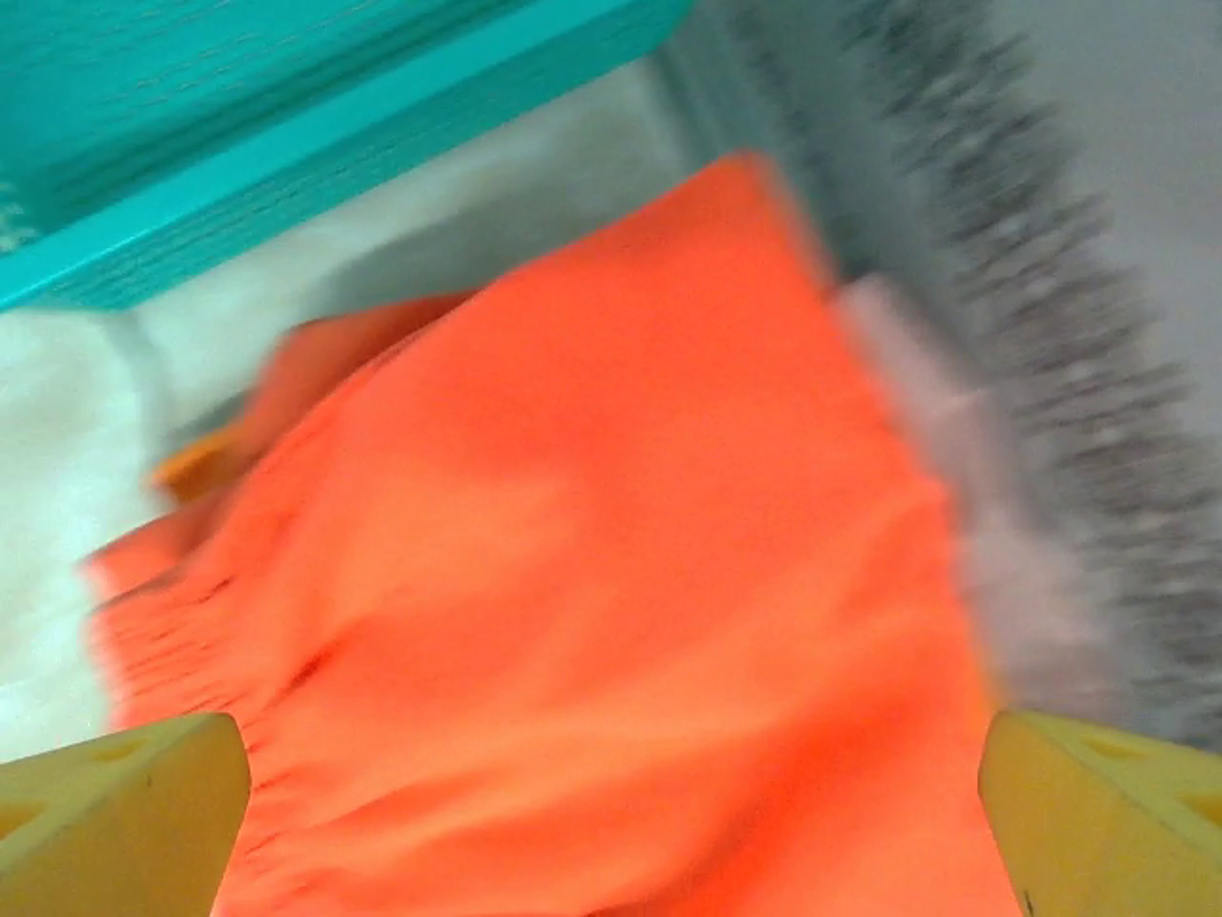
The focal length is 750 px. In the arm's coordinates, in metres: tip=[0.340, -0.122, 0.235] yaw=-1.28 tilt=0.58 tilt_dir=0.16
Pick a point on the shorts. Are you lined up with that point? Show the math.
Shorts: at (611, 554)
Going straight down, the gripper lands at: (579, 649)
Gap right in the picture ≈ 0.009 m
Gap up in the picture ≈ 0.026 m
Picture right, in the arm's axes = (cos(yaw), sin(yaw)) = (cos(-1.28), sin(-1.28)) = (0.287, -0.958)
Picture up, in the arm's axes = (-sin(yaw), cos(yaw)) = (0.958, 0.287)
Move = gap right × picture right + gap up × picture up = 0.009 × (0.287, -0.958) + 0.026 × (0.958, 0.287) = (0.027, -0.001) m
Target = tip + move = (0.340, -0.122) + (0.027, -0.001) = (0.367, -0.123) m
Distance to move = √(0.027² + (-0.001)²) = 0.027 m
Lined up (within 0.02 m)? 0.027 ≥ 0.02, so no
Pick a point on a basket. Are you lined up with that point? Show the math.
Basket: at (289, 98)
Going straight down, the gripper lands at: (579, 649)
Gap right in the picture ≈ -0.122 m
Gap up in the picture ≈ 0.224 m
Picture right, in the arm's axes = (cos(yaw), sin(yaw)) = (cos(-1.28), sin(-1.28)) = (0.287, -0.958)
Picture up, in the arm's axes = (-sin(yaw), cos(yaw)) = (0.958, 0.287)
Move = gap right × picture right + gap up × picture up = -0.122 × (0.287, -0.958) + 0.224 × (0.958, 0.287) = (0.180, 0.181) m
Target = tip + move = (0.340, -0.122) + (0.180, 0.181) = (0.520, 0.059) m
Distance to move = √(0.180² + 0.181²) = 0.255 m
Lined up (within 0.02 m)? 0.255 ≥ 0.02, so no
